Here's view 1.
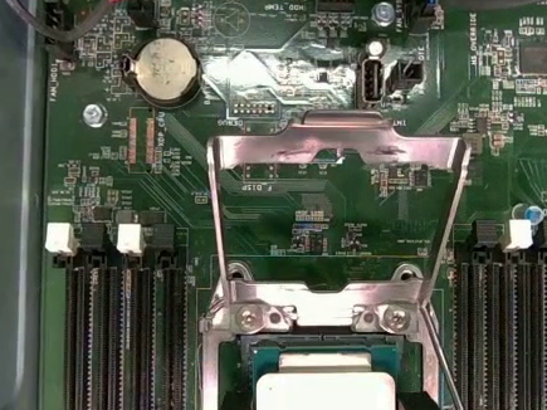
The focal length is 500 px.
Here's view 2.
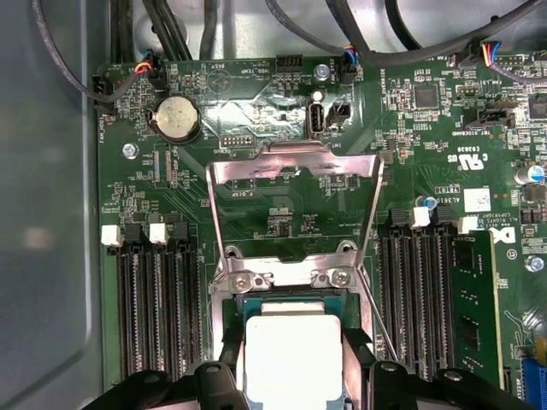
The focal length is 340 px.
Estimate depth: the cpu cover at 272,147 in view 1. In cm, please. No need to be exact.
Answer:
I'd estimate 12 centimetres.
